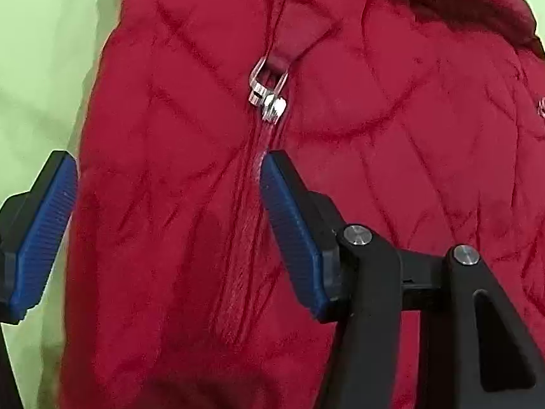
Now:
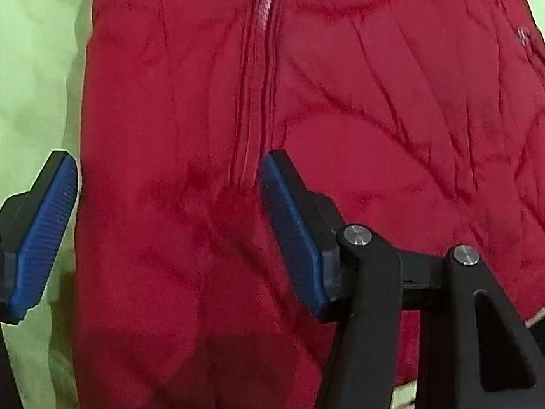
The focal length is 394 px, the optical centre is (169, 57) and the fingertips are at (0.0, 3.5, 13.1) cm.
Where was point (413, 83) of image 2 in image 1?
[421, 204]
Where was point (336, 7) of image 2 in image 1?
[342, 130]
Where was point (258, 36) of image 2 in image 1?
[254, 176]
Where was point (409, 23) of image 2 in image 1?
[422, 131]
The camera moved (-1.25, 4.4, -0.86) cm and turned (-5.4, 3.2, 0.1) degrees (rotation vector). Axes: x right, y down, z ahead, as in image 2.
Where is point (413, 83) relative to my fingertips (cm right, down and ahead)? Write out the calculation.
Same point in image 1: (421, 204)
Lens distortion: too large to triangulate
Estimated depth ≈ 18.5 cm
Right of the camera ≈ 13.3 cm
Down from the camera ≈ 1.4 cm
Offset = (right, down, depth) - fingertips = (13.3, 1.4, 18.5) - (0.0, 3.5, 13.1) = (13.3, -2.1, 5.4) cm
Between the fingers? no
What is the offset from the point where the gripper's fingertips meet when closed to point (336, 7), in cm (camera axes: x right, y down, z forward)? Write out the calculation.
Same point in image 1: (342, 130)
Lens distortion: too large to triangulate
Estimated depth ≈ 19.0 cm
Right of the camera ≈ 8.6 cm
Down from the camera ≈ -2.6 cm
Offset = (right, down, depth) - fingertips = (8.6, -2.6, 19.0) - (0.0, 3.5, 13.1) = (8.6, -6.1, 5.9) cm
Between the fingers? no
